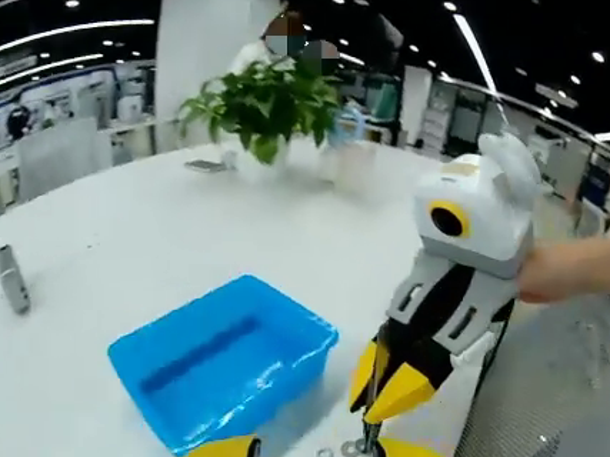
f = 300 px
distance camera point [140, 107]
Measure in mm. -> 2752mm.
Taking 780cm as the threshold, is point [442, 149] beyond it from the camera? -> No.
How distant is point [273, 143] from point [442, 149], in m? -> 4.928m.
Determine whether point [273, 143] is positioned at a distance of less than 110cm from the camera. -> Yes.
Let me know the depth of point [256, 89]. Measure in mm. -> 607mm.
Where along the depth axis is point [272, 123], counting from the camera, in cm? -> 64.1cm.
